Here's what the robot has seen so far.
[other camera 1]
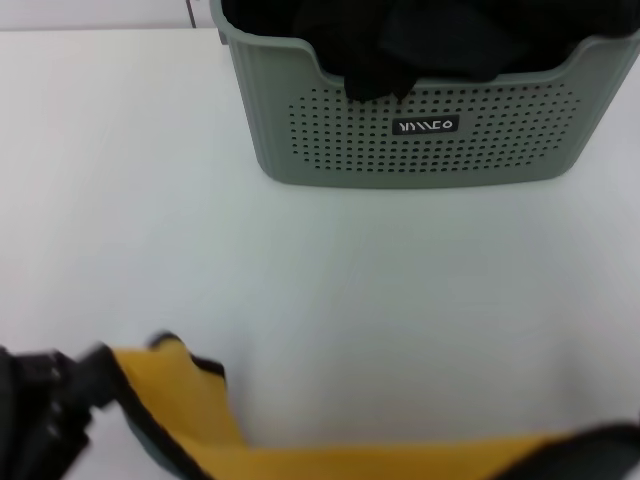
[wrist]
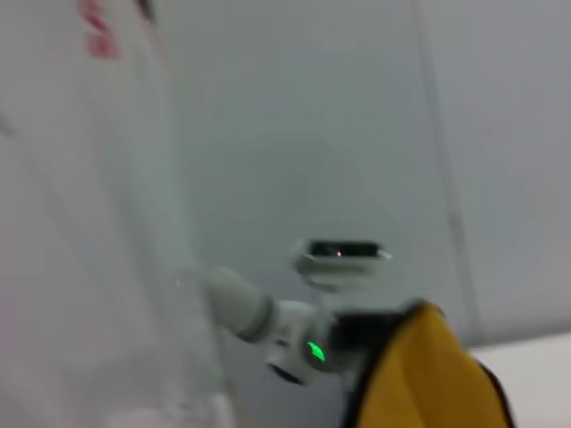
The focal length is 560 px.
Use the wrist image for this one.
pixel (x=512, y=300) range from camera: 853 millimeters
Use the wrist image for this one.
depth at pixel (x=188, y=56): 772 millimeters
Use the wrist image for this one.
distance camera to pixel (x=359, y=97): 786 millimeters
